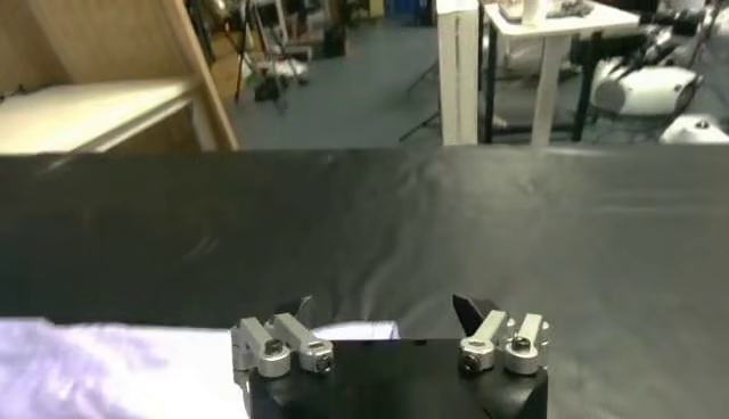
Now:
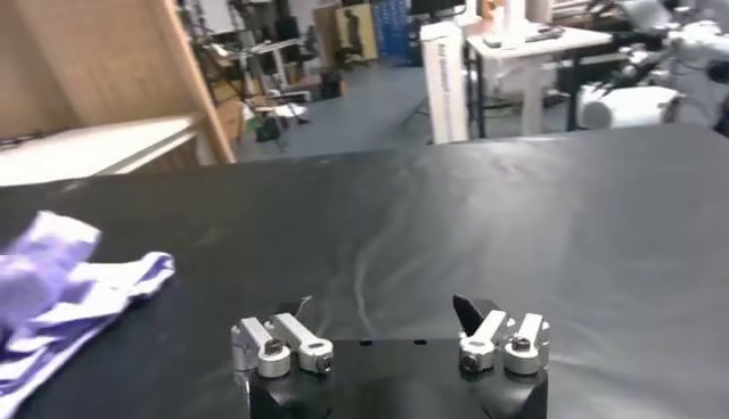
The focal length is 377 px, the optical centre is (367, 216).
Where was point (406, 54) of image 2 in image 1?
[414, 12]
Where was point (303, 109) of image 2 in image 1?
[305, 68]
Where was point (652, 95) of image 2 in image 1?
[670, 77]
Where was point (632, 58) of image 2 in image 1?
[656, 38]
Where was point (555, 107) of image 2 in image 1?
[567, 82]
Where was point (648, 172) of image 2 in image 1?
[682, 206]
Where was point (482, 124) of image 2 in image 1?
[490, 98]
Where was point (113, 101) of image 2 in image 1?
[103, 57]
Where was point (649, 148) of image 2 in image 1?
[684, 174]
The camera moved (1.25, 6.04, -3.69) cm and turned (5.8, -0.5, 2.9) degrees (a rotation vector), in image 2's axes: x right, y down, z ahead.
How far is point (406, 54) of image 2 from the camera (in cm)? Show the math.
Same point in image 1: (414, 12)
Lens distortion: small
Without the rotation = (414, 12) rotated by (-5.8, 0.5, -2.9) degrees = (406, 57)
Parallax in y = 57 - 54 = 3 px, too small to triangulate
Depth ≈ 673.8 cm
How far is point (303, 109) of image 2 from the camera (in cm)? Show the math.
Same point in image 1: (305, 68)
Lens distortion: small
Without the rotation = (305, 68) rotated by (-5.8, 0.5, -2.9) degrees = (304, 114)
Parallax in y = 114 - 109 = 5 px, too small to triangulate
Depth ≈ 486.2 cm
